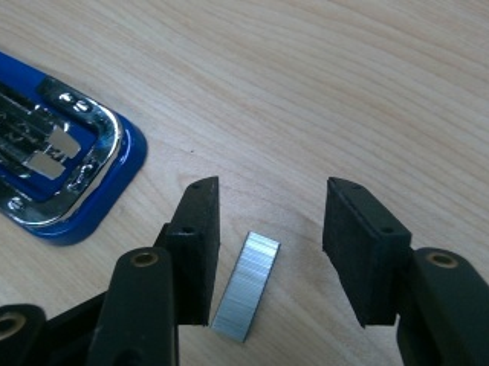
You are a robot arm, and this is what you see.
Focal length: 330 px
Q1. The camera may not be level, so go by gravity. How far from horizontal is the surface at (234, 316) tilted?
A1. ~1°

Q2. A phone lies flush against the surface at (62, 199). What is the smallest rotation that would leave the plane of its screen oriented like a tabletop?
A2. ~4°

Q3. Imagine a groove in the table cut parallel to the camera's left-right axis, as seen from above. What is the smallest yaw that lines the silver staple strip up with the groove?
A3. ~68°

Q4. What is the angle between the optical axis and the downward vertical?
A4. ~19°

